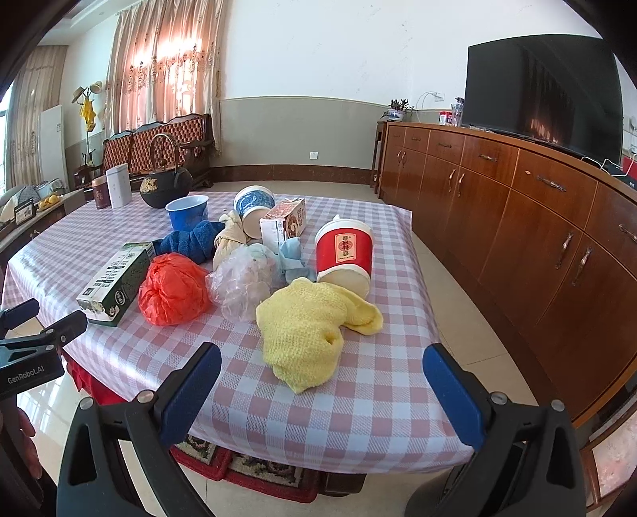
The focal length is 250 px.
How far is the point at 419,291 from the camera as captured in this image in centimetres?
28.3

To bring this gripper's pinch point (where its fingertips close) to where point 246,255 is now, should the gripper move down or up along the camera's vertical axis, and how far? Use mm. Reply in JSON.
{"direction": "up", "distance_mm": 55}

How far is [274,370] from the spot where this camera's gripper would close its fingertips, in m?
0.062

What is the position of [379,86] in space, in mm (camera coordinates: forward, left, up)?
(2029, -627, 2039)

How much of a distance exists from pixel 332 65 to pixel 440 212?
2.034m

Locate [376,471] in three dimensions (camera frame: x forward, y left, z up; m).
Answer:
(0.159, -0.048, -0.172)

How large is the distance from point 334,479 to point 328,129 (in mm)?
2747

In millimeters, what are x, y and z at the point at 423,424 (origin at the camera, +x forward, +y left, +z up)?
(141, -74, -109)

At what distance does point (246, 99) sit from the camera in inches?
79.64

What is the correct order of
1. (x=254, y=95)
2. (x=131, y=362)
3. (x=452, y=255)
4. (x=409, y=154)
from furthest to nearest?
(x=254, y=95) → (x=409, y=154) → (x=452, y=255) → (x=131, y=362)

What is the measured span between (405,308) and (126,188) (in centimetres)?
80.8

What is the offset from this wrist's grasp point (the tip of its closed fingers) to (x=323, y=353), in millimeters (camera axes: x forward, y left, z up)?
(26, 0, -16)

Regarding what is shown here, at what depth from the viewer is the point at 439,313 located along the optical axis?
0.925 m

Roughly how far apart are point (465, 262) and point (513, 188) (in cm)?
45.5

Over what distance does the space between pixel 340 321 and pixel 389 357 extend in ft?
0.187

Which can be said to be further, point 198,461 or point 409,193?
point 409,193

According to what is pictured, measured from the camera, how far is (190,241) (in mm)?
284

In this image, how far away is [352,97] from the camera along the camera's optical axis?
210.5 centimetres

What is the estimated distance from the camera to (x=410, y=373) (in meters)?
0.181

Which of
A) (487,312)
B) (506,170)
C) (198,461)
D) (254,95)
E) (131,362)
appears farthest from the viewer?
(254,95)

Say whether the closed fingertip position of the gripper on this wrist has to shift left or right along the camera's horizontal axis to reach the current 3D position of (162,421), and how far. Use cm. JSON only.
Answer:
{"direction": "left", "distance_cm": 5.2}

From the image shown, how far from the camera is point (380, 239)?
1.286 feet

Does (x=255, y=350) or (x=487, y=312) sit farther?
(x=487, y=312)

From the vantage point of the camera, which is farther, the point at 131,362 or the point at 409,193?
the point at 409,193

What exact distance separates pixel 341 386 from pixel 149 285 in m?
0.199

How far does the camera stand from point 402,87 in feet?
6.630

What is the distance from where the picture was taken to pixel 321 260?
24.8 centimetres
